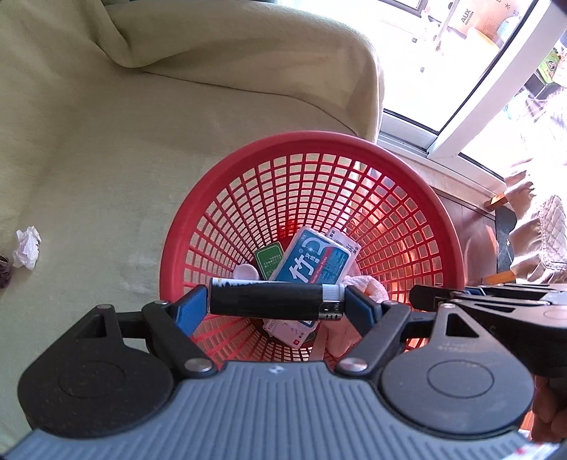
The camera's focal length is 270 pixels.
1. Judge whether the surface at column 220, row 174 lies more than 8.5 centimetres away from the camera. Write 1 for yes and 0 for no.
1
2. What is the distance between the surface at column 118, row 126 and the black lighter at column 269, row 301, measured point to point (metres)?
Around 0.451 metres, point to point.
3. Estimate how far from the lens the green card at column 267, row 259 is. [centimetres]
27.2 centimetres from the camera.
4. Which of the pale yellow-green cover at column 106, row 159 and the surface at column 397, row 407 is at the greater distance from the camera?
The pale yellow-green cover at column 106, row 159 is more distant.
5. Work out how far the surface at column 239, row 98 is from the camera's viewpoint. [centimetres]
Roughly 45.0 centimetres.
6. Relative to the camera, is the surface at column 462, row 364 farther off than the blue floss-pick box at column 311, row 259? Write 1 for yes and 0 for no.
0
